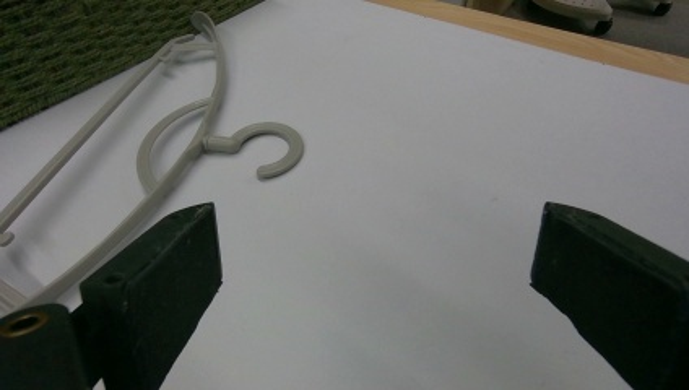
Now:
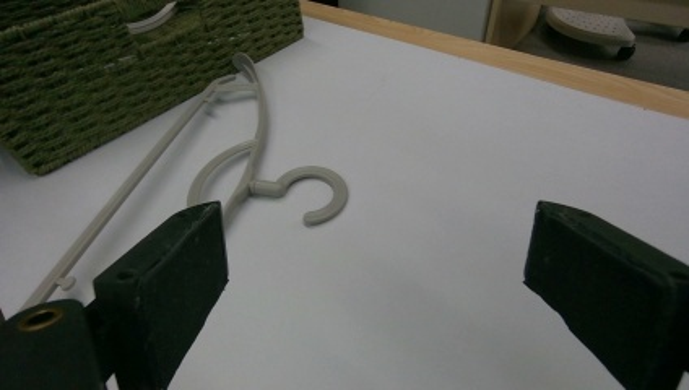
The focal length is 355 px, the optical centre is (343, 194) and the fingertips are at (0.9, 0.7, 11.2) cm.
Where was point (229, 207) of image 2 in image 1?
[180, 163]
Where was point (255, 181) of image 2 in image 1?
[209, 137]
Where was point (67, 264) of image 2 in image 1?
[4, 219]
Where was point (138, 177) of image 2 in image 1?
[85, 135]
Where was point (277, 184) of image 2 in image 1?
[231, 140]
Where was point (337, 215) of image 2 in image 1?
[292, 168]
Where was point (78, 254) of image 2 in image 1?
[16, 212]
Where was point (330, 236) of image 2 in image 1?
[286, 192]
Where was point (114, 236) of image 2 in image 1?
[59, 196]
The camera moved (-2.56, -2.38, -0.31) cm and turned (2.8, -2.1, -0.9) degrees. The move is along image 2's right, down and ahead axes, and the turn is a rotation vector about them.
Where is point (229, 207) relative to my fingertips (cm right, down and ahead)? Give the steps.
Match in image 1: (180, 163)
Lens distortion: small
With the camera's turn undone = (180, 163) rotated by (-2.8, 2.1, 0.9) degrees = (196, 178)
Parallax in x = 196 - 229 = -33 px
Pixels from centre = 196 - 343 = -147 px
Depth = (focal length · move right - pixels from centre · move ahead) / parallax = (355 · (-2.56) - (-147) · (-0.31)) / (-33) = (-908.8 - 45.57) / (-33) = -954.37 / (-33) = 28.9 cm
Right of the camera = (x - centre x) · depth / focal length = (229 - 343) · 28.9 / 355 = -9.3 cm
Down from the camera = (y - centre y) · depth / focal length = (207 - 194) · 28.9 / 355 = 1.1 cm
From the fingertips = (right, down, depth) - fingertips = (-9.3, 1.1, 28.9) - (0.9, 0.7, 11.2) = (-10.2, 0.4, 17.7) cm
Would closing now pinch that exact spot? no
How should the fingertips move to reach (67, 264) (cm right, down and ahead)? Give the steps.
Match in image 1: (4, 219)
Lens distortion: small
With the camera's turn undone = (4, 219) rotated by (-2.8, 2.1, 0.9) degrees = (26, 230)
Parallax in x = 26 - 67 = -41 px
Pixels from centre = 26 - 343 = -317 px
Depth = (focal length · move right - pixels from centre · move ahead) / parallax = (355 · (-2.56) - (-317) · (-0.31)) / (-41) = (-908.8 - 98.27) / (-41) = -1007.07 / (-41) = 24.6 cm
Right of the camera ≈ -19.4 cm
Down from the camera ≈ 4.9 cm
From the fingertips = (right, down, depth) - fingertips = (-19.4, 4.9, 24.6) - (0.9, 0.7, 11.2) = (-20.3, 4.2, 13.4) cm
Would closing now pinch that exact spot? no
